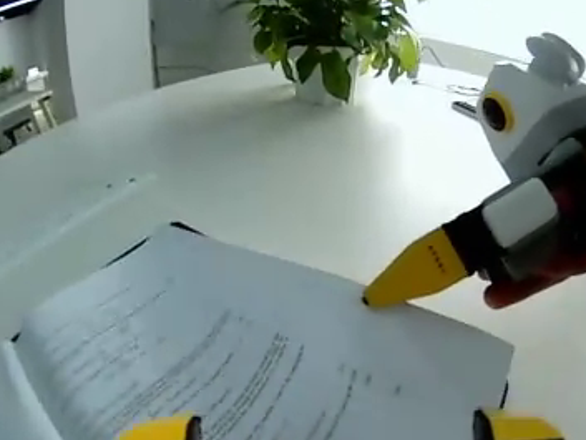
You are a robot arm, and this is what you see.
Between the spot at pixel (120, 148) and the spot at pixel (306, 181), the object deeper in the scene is the spot at pixel (120, 148).
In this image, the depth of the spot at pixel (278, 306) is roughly 23 cm.
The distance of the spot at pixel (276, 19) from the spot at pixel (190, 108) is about 27 cm.
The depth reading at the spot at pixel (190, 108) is 73 cm.
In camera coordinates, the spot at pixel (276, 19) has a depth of 63 cm.
